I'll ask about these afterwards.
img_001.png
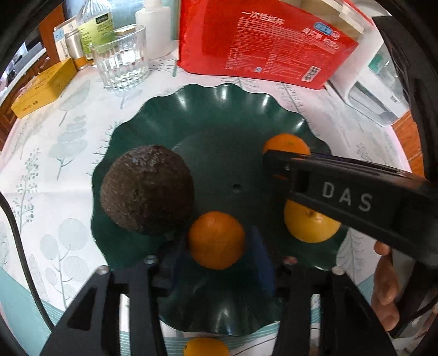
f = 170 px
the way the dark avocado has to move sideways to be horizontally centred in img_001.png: right.
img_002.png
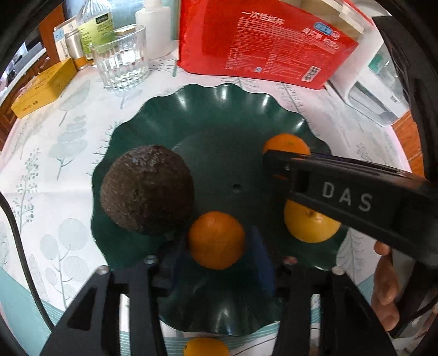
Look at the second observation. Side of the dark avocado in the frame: left.
